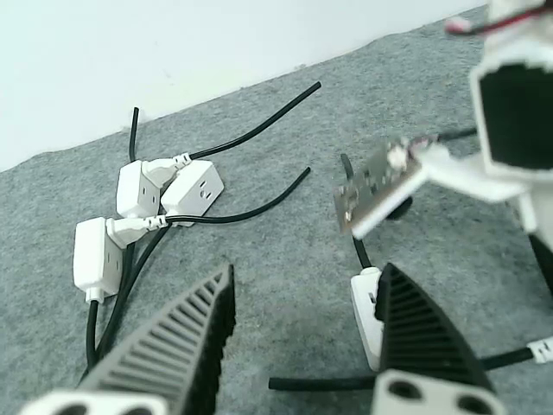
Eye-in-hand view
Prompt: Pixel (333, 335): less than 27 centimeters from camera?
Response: Yep.

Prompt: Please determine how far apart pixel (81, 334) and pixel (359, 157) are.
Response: 23.9 centimeters.

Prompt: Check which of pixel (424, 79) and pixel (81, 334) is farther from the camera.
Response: Pixel (424, 79).

